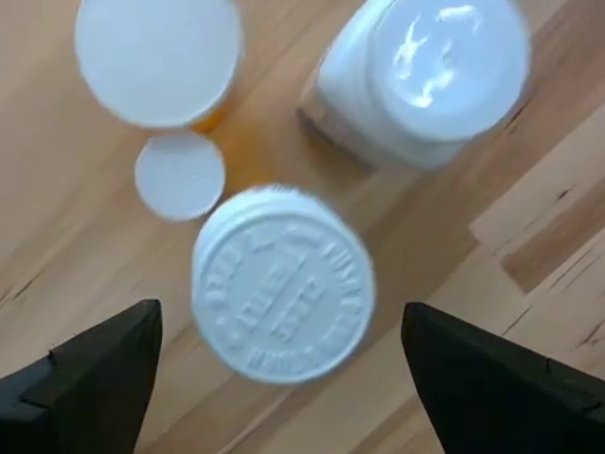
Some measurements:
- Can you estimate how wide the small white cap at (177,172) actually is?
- 2.9 cm.
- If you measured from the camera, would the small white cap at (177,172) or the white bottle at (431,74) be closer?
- The white bottle.
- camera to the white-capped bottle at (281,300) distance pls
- 10.3 cm.
